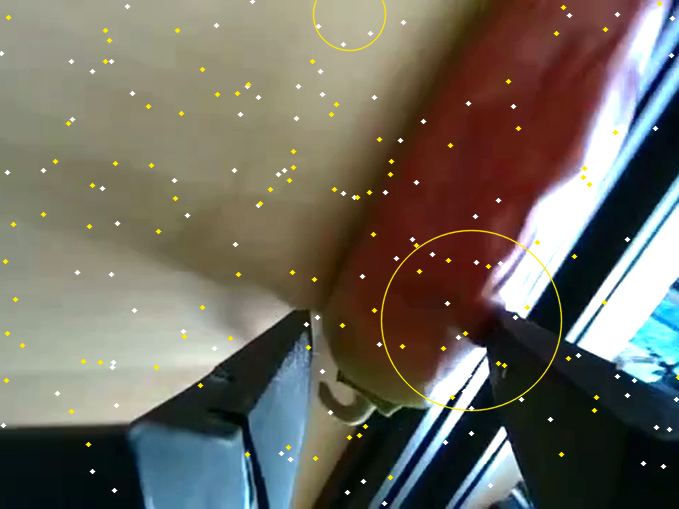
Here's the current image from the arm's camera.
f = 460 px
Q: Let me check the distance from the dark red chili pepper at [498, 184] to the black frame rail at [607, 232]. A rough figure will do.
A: 0.08 m
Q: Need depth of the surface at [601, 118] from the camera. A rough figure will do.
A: 0.09 m
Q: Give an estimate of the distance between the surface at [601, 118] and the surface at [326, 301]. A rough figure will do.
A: 0.08 m
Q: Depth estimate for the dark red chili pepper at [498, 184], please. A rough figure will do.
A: 0.09 m
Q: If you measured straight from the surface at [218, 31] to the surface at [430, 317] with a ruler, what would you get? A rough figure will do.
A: 0.07 m
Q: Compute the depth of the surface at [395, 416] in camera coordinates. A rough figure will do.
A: 0.16 m
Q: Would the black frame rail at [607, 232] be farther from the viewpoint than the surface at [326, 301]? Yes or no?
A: yes
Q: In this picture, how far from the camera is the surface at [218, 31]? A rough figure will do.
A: 0.08 m
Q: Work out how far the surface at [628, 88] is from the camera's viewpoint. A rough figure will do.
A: 0.09 m
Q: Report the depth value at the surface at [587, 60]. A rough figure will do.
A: 0.09 m
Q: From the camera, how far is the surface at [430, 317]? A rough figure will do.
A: 0.10 m
